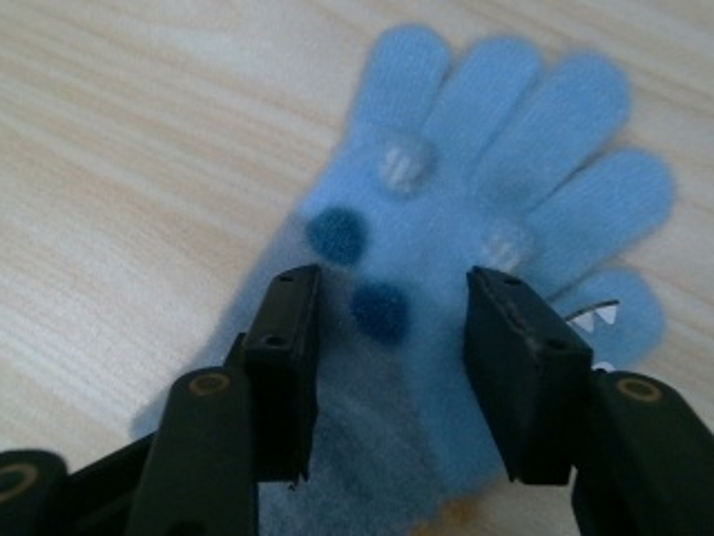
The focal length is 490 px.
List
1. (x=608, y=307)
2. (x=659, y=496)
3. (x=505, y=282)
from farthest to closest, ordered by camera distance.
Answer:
(x=608, y=307) > (x=505, y=282) > (x=659, y=496)

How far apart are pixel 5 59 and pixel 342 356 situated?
11.7 cm

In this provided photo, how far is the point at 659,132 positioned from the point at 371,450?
0.096 metres

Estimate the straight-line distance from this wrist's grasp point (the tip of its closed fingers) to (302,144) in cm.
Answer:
4.3

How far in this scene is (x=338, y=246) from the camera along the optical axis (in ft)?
0.366

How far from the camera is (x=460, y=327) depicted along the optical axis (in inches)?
3.65

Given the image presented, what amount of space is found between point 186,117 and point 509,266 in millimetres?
85

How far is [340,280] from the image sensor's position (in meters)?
0.108

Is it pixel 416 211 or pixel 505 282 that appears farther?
pixel 416 211

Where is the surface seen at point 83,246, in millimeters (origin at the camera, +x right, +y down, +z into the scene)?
(-68, -5, 119)

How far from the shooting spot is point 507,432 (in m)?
0.076

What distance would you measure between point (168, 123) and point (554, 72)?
0.304 feet

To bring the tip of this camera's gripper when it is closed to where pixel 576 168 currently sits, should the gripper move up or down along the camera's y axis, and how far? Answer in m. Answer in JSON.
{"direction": "up", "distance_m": 0.031}

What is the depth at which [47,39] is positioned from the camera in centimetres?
12.3

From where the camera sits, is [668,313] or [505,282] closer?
[505,282]

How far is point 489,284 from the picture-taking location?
0.280 ft

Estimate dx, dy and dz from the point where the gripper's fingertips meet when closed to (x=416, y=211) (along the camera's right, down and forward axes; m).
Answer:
(0.007, -0.021, -0.003)

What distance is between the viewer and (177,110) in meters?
0.119

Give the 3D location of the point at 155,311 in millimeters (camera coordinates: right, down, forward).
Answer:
(-49, 11, 117)

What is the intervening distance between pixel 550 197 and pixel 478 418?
5.1 cm

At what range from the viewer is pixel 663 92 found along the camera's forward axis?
4.35 inches

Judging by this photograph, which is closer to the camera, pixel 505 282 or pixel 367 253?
pixel 505 282

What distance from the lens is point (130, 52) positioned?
0.121 meters

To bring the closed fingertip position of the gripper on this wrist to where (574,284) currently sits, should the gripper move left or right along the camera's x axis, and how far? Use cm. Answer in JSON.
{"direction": "right", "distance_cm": 4.2}

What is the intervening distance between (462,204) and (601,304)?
37mm

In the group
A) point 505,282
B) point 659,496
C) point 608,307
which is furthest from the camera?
point 608,307

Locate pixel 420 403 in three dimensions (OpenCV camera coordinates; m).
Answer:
(0.012, 0.026, 0.095)
